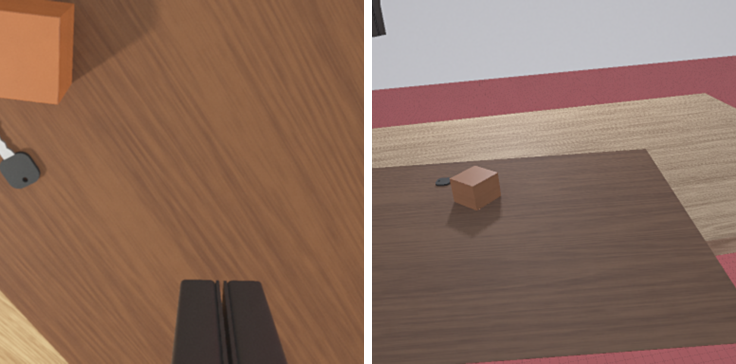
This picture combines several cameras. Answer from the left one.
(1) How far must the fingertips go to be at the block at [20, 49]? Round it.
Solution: ~9 inches
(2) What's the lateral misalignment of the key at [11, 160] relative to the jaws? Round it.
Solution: Left: 5 inches
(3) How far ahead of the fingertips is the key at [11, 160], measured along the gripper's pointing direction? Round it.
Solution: ~10 inches
